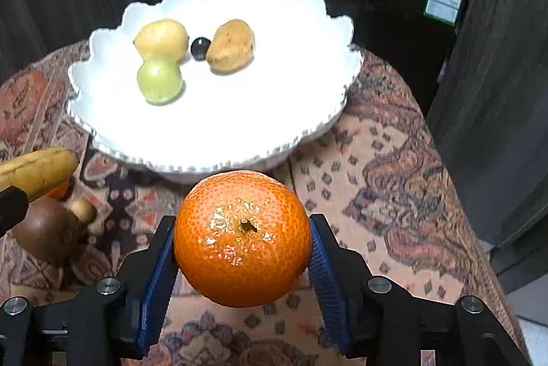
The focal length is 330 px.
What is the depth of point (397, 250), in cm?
22.4
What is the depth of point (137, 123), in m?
0.322
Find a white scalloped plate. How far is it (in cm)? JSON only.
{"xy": [250, 117], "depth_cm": 31.9}
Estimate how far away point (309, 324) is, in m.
0.198
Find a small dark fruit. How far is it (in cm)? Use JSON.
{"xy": [200, 44], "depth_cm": 36.4}
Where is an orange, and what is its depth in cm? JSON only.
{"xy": [241, 236], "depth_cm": 9.1}
